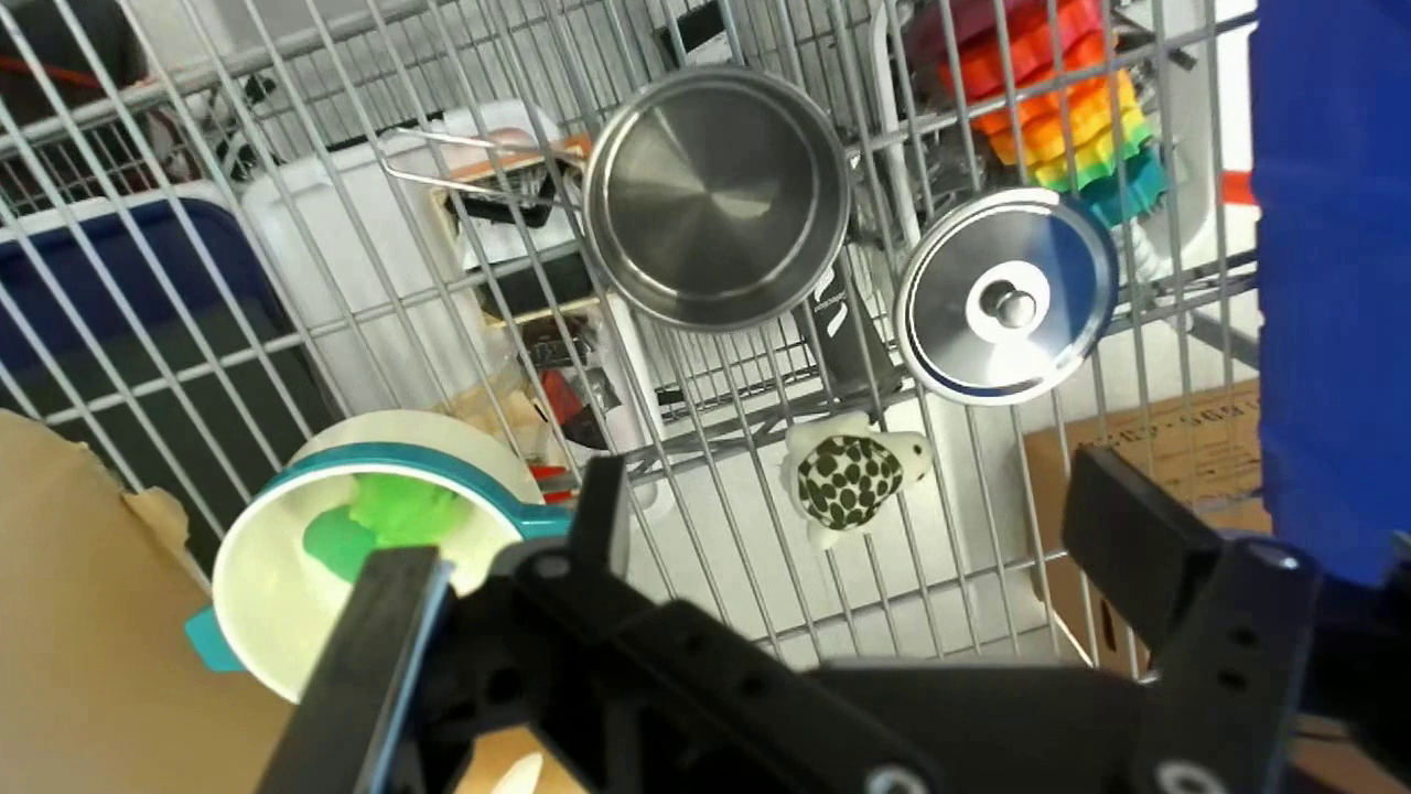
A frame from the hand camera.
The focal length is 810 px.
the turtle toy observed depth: 359 mm
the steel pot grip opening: 103 mm
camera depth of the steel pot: 319 mm
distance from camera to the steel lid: 351 mm
